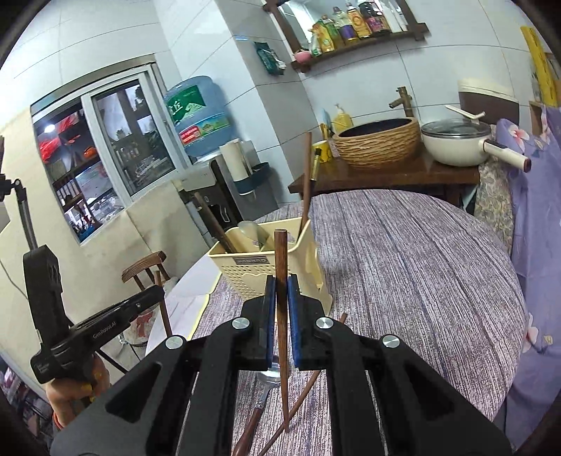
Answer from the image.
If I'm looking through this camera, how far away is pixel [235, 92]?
87.0 centimeters

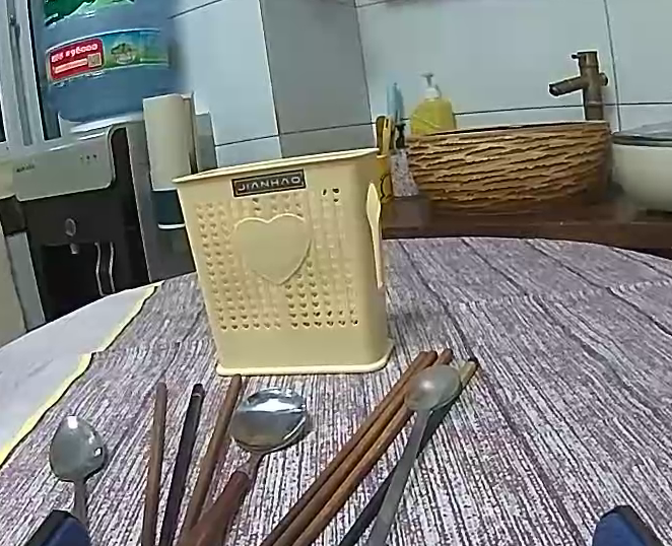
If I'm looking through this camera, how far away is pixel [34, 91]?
124.0 centimeters

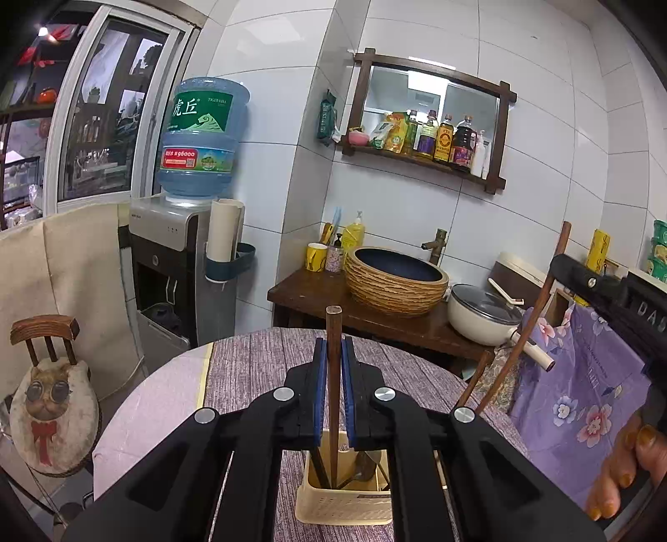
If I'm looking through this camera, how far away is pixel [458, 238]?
104.5 centimeters

